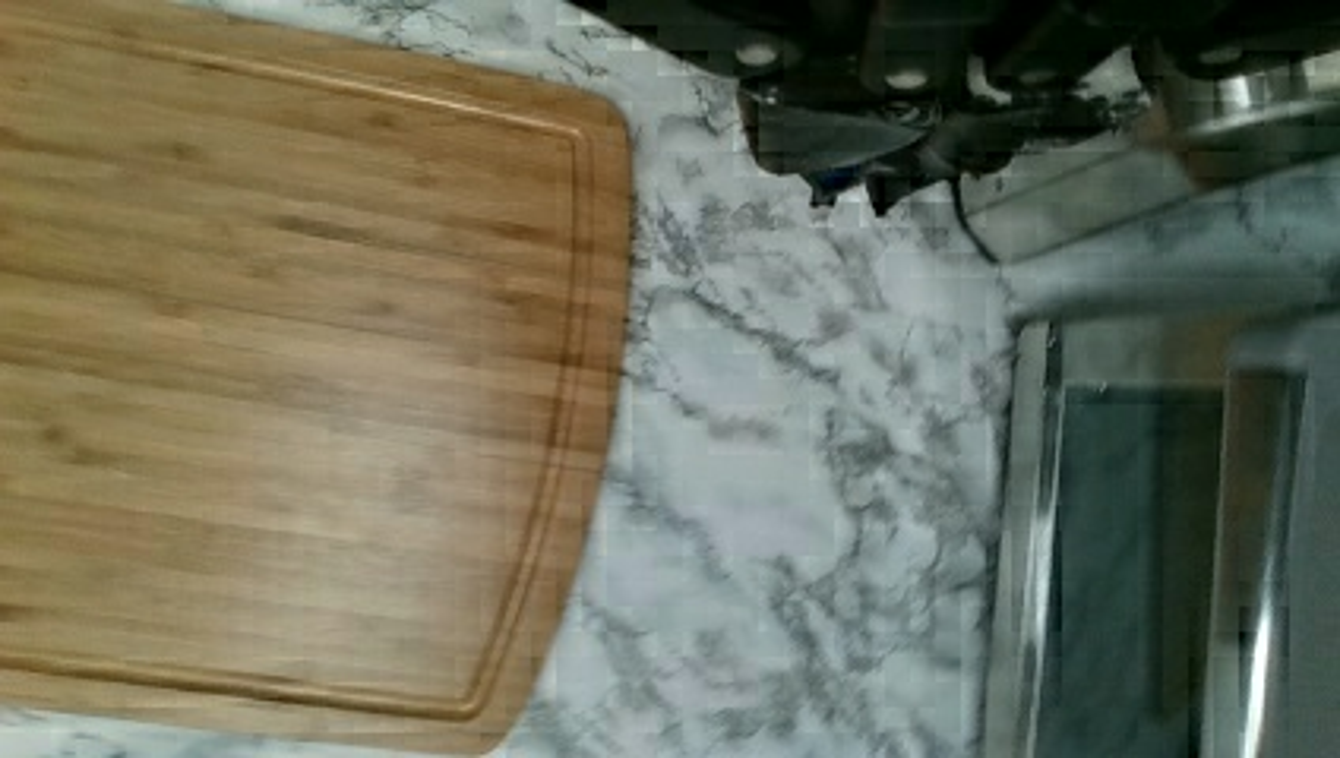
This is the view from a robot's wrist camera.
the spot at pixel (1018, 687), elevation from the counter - 4 cm
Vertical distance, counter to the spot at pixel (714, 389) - 0 cm
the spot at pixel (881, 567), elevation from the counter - 0 cm
